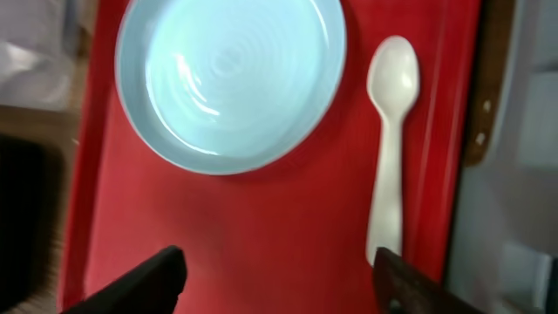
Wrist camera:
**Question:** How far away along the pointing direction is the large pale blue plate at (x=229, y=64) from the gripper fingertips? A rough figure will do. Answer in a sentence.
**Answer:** Moving straight along its axis, the tool tip reaches the level of the large pale blue plate after 7 inches.

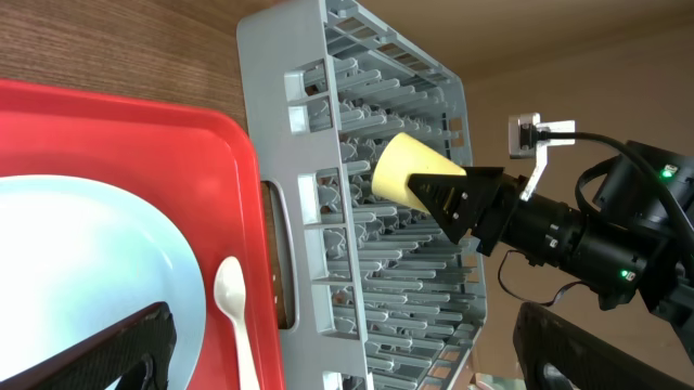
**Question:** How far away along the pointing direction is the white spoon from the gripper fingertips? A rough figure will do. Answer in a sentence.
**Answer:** Moving straight along its axis, the tool tip reaches the level of the white spoon after 7 inches.

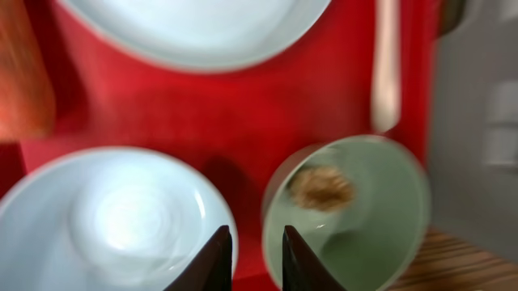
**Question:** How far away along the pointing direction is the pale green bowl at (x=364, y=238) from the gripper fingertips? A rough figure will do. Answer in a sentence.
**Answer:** Moving straight along its axis, the tool tip reaches the level of the pale green bowl after 4 inches.

